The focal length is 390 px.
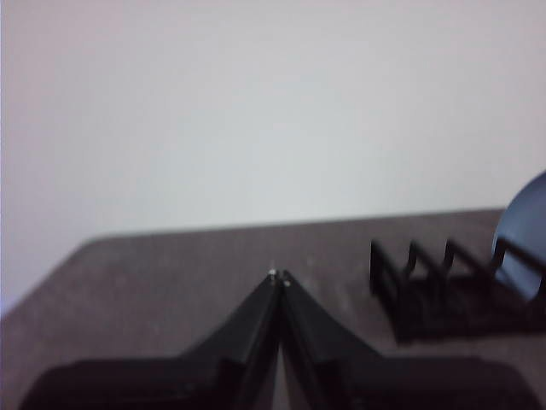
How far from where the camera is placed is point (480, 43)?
74.7 cm

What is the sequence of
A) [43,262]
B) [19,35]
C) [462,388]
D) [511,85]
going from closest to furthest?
[462,388] < [19,35] < [511,85] < [43,262]

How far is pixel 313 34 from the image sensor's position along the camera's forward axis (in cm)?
72.9

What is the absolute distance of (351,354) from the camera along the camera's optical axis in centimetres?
8.0

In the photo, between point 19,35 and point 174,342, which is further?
point 19,35

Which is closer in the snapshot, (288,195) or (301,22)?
(301,22)

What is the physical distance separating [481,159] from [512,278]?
36.4 centimetres

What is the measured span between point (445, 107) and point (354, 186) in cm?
23.9

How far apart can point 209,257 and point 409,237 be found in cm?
37.4

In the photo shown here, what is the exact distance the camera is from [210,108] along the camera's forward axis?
758mm

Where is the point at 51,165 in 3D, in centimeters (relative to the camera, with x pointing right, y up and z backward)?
(-45.3, 8.0, -77.5)

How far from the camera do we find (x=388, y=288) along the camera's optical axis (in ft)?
1.612

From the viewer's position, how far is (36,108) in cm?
74.3

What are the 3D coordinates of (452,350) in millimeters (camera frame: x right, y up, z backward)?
(190, -159, -428)

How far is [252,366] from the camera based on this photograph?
3.18 inches

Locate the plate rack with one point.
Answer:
(426,283)

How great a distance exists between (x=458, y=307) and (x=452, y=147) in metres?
0.452

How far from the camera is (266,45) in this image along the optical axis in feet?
2.396
